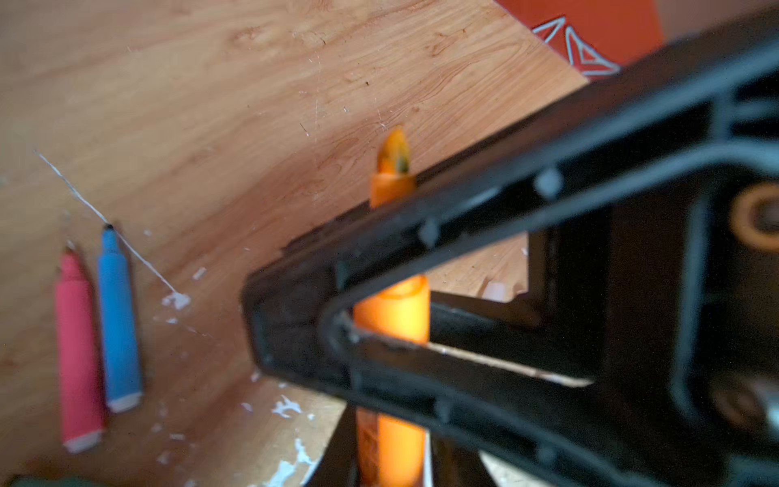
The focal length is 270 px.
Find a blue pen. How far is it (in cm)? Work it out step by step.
Location: (120, 343)
Edges: (112, 226), (125, 410)
Span in the image = sqrt((125 - 112)^2 + (410 - 226)^2) = 184 px
Actual span ≈ 12.1 cm
Depth = focal length * actual span / span in the image = 270 * 12.1 / 184 = 17.8 cm
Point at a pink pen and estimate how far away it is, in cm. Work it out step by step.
Location: (79, 393)
Edges: (74, 253), (84, 449)
Span in the image = sqrt((84 - 74)^2 + (449 - 253)^2) = 196 px
Actual span ≈ 12.0 cm
Depth = focal length * actual span / span in the image = 270 * 12.0 / 196 = 16.5 cm
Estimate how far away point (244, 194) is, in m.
0.241
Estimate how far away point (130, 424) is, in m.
0.172
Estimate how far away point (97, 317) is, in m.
0.189
